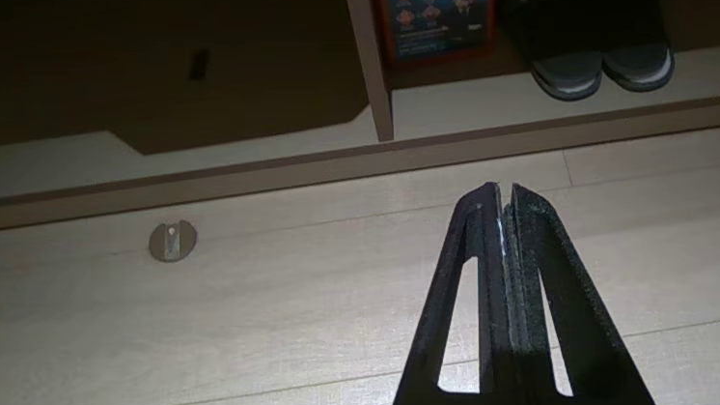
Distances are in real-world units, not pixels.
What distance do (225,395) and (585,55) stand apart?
0.572 meters

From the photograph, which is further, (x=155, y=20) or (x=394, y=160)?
(x=155, y=20)

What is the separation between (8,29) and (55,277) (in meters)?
0.339

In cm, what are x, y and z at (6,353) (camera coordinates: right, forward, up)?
(-40.7, 78.4, -17.7)

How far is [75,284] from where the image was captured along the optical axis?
31.72 inches

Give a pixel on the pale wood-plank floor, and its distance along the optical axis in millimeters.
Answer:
(119, 341), 767 millimeters

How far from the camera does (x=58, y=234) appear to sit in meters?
0.838

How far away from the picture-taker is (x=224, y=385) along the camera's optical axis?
72.4 centimetres

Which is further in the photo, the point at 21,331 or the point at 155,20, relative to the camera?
the point at 155,20

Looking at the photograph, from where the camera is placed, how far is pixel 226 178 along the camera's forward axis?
78.7cm

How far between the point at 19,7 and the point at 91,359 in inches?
18.99

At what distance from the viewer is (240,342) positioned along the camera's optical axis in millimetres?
743

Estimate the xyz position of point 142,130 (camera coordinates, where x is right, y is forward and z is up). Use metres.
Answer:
(-0.257, 0.802, 0.085)

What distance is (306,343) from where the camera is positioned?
730 mm

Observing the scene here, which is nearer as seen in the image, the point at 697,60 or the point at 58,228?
the point at 697,60

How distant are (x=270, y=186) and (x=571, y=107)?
0.382 meters

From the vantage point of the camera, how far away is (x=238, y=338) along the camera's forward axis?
74.5 centimetres

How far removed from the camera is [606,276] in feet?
2.325
